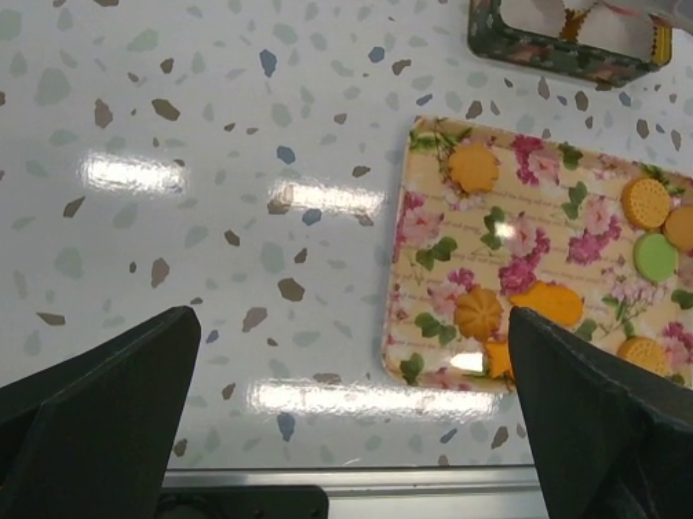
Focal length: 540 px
Input: In this picture, the orange cookie located at column 645, row 198 is left of the gripper or right?
Output: Right
Input: Left or right of the claw is the tray located at column 551, row 223?
Output: Right
Input: Report the distance the tray located at column 551, row 223 lies ahead of the fingertips along the gripper's heading.
Output: Roughly 0.231 m
